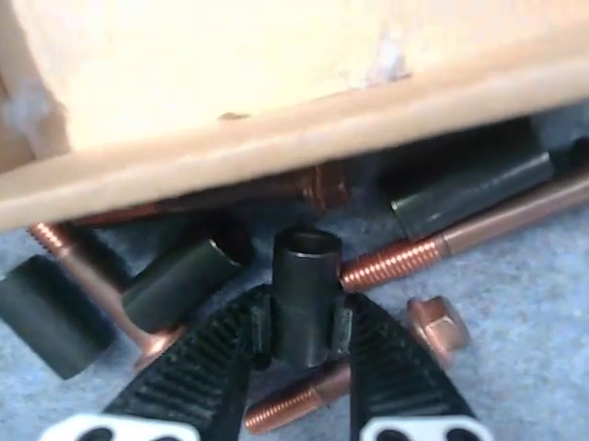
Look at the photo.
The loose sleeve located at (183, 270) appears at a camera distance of 9.5cm.
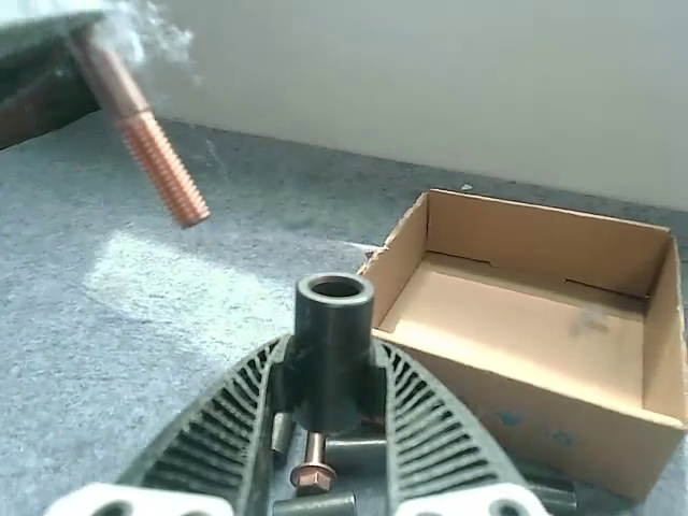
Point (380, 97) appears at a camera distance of 48.7cm.
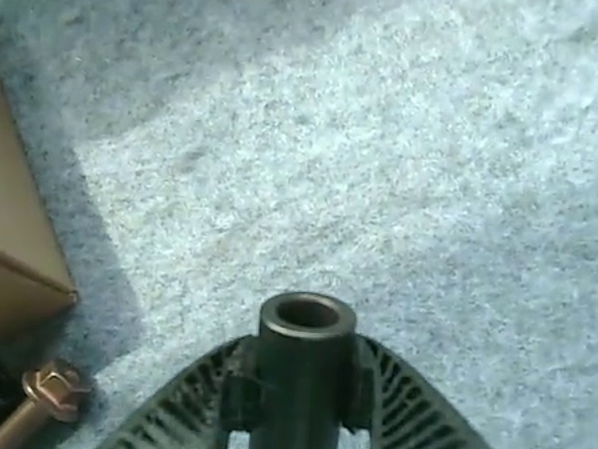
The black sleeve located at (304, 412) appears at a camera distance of 10.9cm.
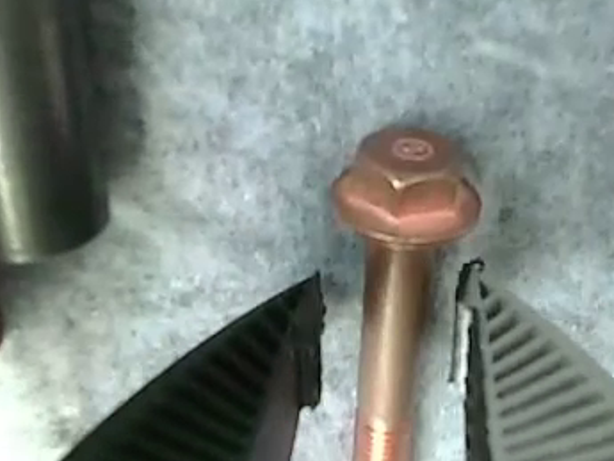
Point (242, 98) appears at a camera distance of 10.8cm.
